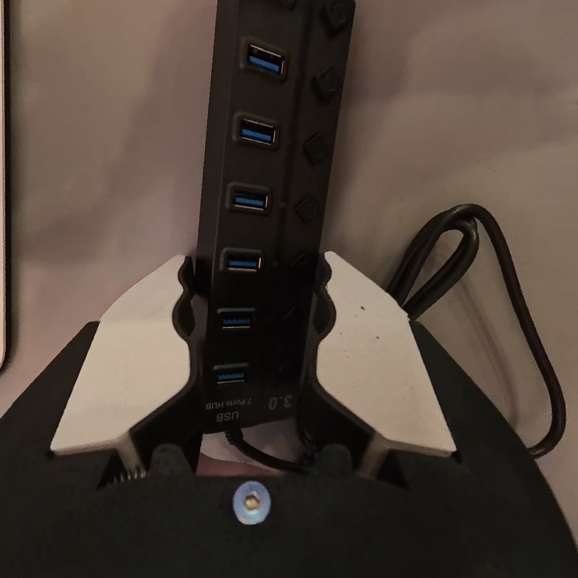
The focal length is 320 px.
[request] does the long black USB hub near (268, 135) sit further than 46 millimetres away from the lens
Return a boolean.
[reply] true
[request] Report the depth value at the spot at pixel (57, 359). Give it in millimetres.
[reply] I'd say 72 millimetres.
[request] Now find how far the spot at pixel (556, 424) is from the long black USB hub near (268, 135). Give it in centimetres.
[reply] My estimate is 18.9 centimetres.
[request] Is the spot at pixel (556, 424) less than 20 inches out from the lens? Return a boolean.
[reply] true
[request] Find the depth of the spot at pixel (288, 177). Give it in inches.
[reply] The spot at pixel (288, 177) sits about 4.6 inches away.
